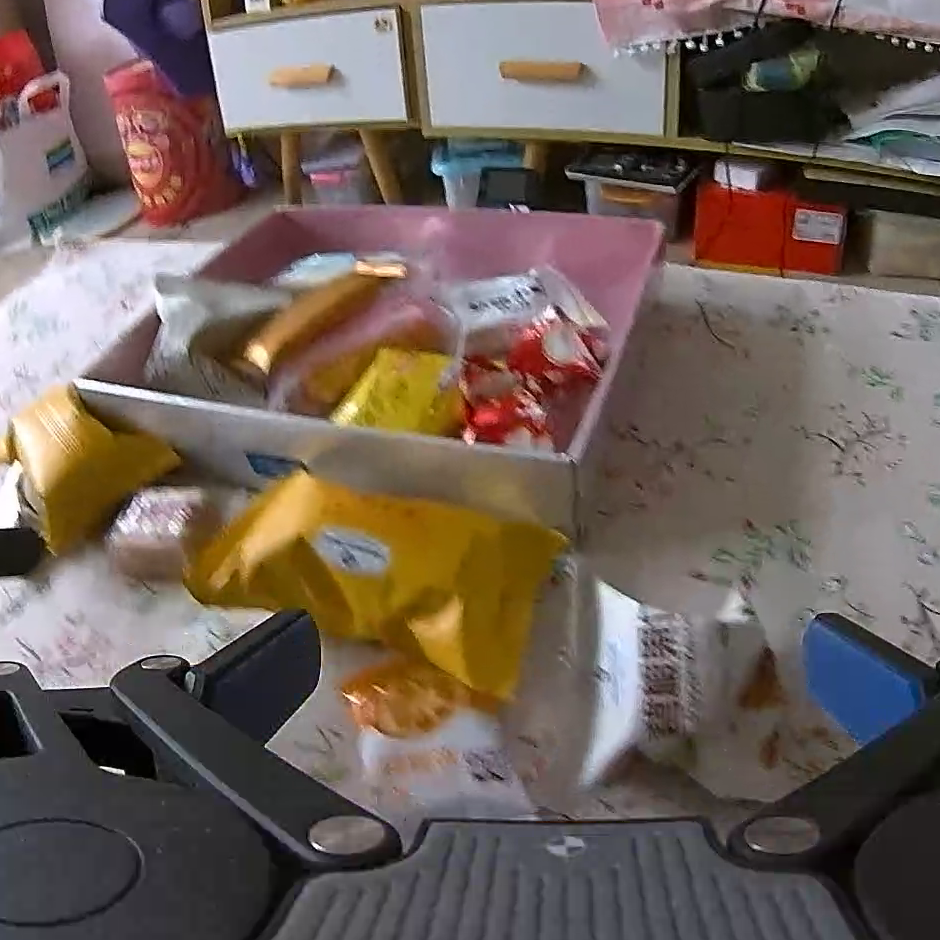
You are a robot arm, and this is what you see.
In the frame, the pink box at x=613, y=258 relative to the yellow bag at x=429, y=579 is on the right.
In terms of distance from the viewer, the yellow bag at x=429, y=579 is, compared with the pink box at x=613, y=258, closer.
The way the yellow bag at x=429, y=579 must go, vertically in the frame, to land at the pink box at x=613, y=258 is up.
